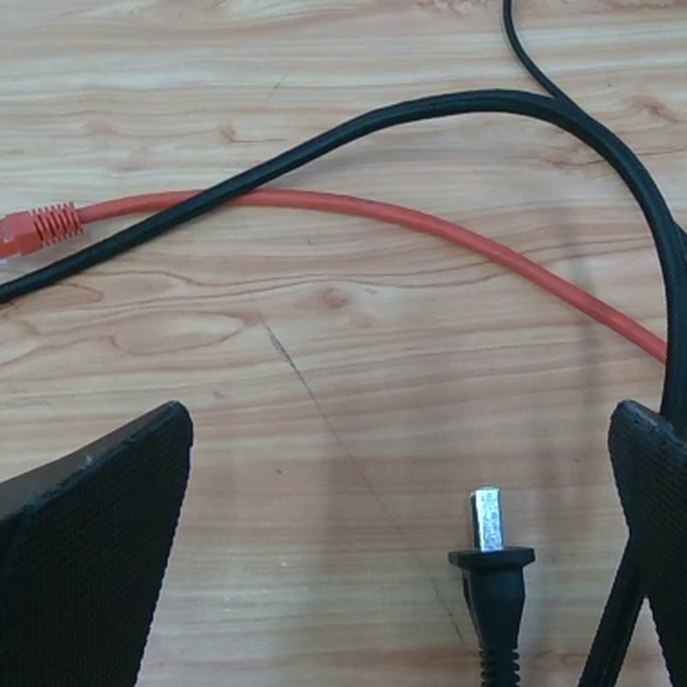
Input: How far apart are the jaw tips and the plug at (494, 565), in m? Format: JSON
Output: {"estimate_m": 0.05}
